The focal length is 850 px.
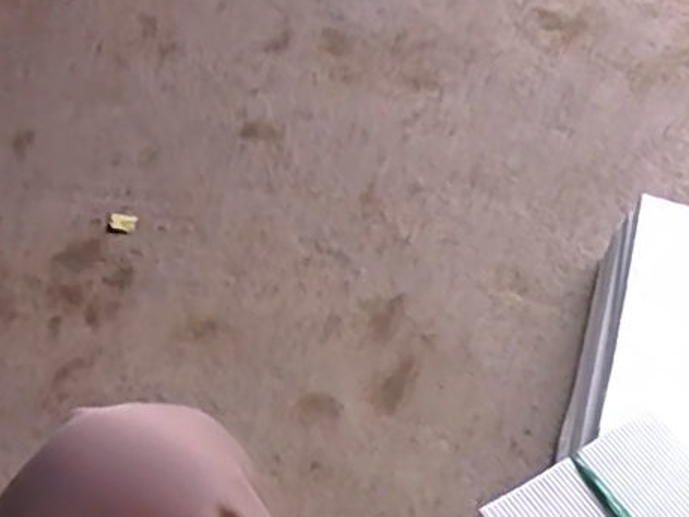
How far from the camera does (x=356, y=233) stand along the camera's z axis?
0.891m

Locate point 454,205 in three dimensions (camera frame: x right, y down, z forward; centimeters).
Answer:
(11.8, -5.7, 91.7)

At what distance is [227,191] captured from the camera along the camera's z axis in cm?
92.0

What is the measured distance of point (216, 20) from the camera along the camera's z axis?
3.557ft

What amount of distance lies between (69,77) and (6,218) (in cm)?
21.3

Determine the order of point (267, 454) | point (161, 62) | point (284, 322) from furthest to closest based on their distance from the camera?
point (161, 62) > point (284, 322) > point (267, 454)

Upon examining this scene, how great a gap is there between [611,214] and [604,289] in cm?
12.7

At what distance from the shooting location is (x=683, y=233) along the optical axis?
801 mm

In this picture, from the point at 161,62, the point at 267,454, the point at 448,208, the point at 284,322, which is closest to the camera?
the point at 267,454

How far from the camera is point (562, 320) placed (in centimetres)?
82.4

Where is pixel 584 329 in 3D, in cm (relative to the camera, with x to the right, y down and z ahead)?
(22.9, 6.8, 81.3)

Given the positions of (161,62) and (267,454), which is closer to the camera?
(267,454)

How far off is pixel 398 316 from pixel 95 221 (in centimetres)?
33.4

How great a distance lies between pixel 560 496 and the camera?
0.489m

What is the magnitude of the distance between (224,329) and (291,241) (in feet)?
0.404

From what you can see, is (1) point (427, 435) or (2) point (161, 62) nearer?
(1) point (427, 435)

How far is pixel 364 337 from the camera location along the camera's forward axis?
81.7 centimetres

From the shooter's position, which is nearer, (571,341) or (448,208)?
(571,341)

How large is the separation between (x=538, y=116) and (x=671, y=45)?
0.746 ft

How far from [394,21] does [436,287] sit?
16.55 inches

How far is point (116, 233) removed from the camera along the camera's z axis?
0.890m

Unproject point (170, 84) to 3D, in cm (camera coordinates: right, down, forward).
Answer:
(-20.6, -20.5, 101.1)

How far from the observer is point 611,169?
0.956 metres
